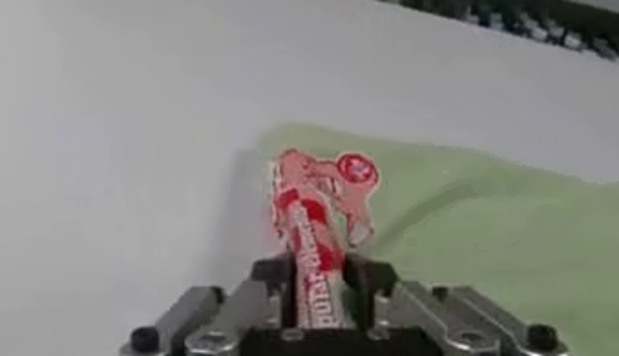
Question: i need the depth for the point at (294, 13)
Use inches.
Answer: Around 16.7 in.

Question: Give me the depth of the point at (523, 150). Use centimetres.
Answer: I'd estimate 31.7 cm.

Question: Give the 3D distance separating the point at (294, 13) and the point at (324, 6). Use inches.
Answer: ~1.3 in

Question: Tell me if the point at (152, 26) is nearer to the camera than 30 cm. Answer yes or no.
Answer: no

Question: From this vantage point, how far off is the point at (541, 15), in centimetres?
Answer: Estimated at 138.9 cm.

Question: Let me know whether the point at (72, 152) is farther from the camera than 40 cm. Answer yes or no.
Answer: no

